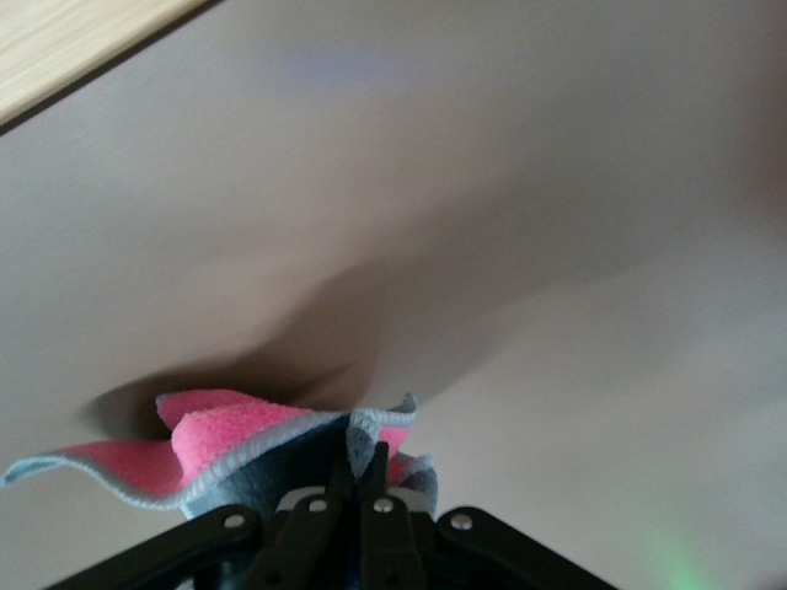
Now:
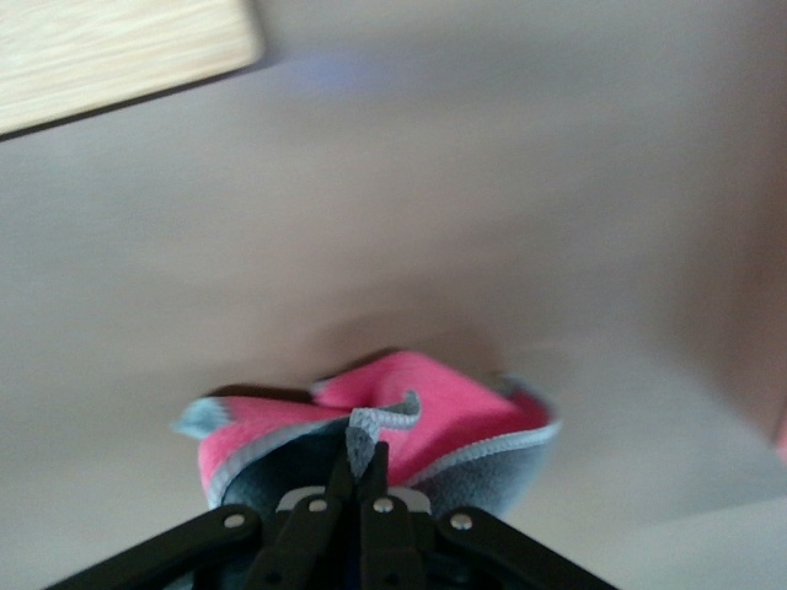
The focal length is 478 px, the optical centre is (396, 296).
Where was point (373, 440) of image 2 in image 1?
on the gripper
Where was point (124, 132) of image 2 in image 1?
[156, 72]
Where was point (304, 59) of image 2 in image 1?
out of view
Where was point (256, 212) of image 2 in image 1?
[300, 131]
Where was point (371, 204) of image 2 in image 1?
[416, 98]
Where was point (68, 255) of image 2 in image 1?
[132, 214]
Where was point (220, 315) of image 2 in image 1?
[286, 249]
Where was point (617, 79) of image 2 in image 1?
out of view
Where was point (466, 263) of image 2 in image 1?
[527, 144]
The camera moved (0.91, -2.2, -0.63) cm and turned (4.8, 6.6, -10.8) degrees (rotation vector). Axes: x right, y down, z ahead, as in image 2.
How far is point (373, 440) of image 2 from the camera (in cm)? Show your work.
In image 1: it moves with the camera, so can't triangulate
Depth by eye ≈ 15.4 cm
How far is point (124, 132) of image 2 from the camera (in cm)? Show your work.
In image 1: (156, 72)
Lens distortion: small
With the camera's turn undone = (156, 72) rotated by (-4.8, -6.6, 10.8) degrees = (139, 61)
Parallax in y = 61 − 132 = -71 px
Pixels from centre = 61 − 296 = -235 px
Depth = (focal length × move down − pixels from centre × move ahead) / parallax = (478 × (-2.2) − (-235) × (-0.63)) / (-71) = (-1051.6 − 148.05) / (-71) = -1199.65 / (-71) = 16.9 cm
